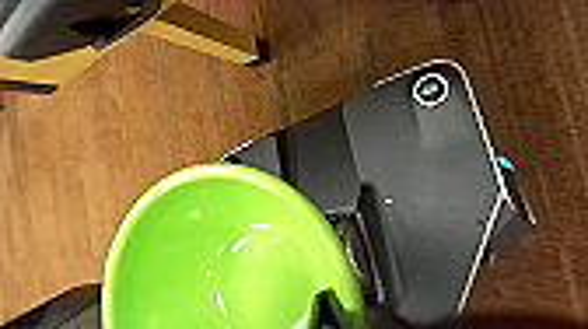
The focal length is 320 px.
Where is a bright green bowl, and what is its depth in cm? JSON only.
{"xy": [218, 253], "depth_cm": 17.1}
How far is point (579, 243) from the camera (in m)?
0.654
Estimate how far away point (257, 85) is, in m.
1.143
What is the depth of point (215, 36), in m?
0.891
